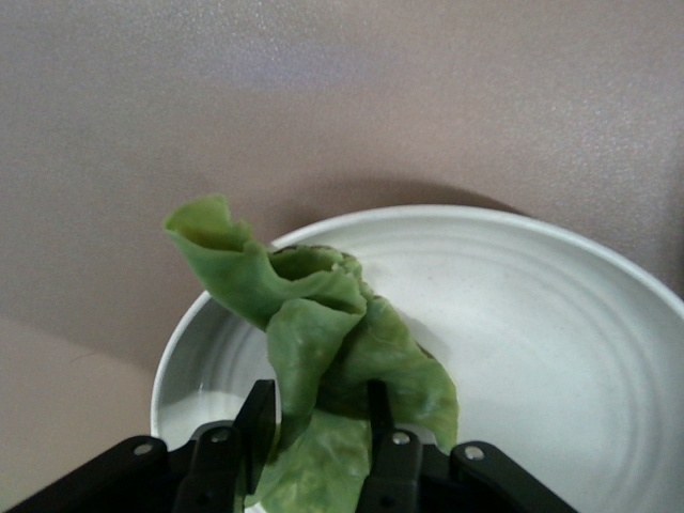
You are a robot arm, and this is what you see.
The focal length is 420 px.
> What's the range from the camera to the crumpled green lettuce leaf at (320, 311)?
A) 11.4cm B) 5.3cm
A
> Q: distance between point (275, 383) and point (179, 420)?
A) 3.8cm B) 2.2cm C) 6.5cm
A
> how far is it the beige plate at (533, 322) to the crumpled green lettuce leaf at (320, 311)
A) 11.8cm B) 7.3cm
B
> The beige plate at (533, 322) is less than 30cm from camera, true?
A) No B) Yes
B
